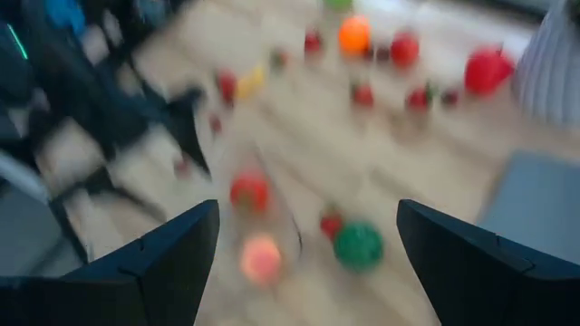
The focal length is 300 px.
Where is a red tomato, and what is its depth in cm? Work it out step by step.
Pixel: (250, 189)
Edge pixels: (230, 189), (269, 194)
Size in the image = √((269 - 230)² + (194 - 189)²) = 39 px
Actual size ≈ 5.4 cm
Distance = focal length · actual size / size in the image = 300 · 5.4 / 39 = 41.5 cm
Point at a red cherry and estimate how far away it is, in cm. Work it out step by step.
Pixel: (405, 43)
Edge pixels: (404, 32), (404, 67)
Size in the image = 67 - 32 = 35 px
Actual size ≈ 5.2 cm
Distance = focal length · actual size / size in the image = 300 · 5.2 / 35 = 44.6 cm
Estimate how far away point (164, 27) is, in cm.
67.2
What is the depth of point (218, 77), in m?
0.537
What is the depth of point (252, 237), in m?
0.431
